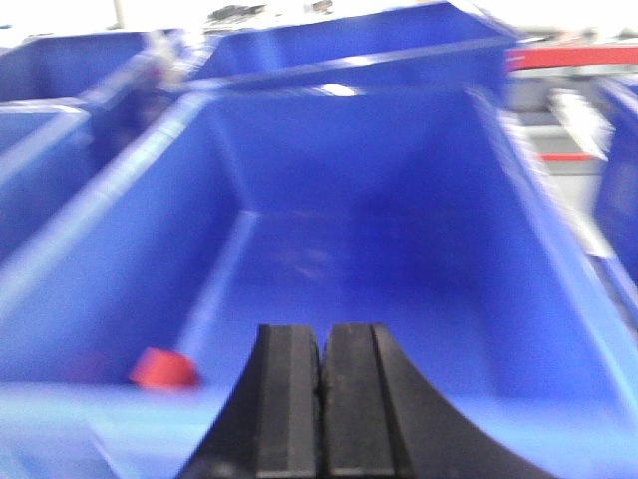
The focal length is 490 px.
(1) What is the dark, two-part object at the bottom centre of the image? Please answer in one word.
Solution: Gripper
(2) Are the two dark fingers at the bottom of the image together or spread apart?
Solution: The two dark fingers are close together.
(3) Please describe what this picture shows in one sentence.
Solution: A dark gripper is positioned in front of an open blue bin that holds a small red object near its left side, with more blue containers around it.
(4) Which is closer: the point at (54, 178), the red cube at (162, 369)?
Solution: red cube at (162, 369)
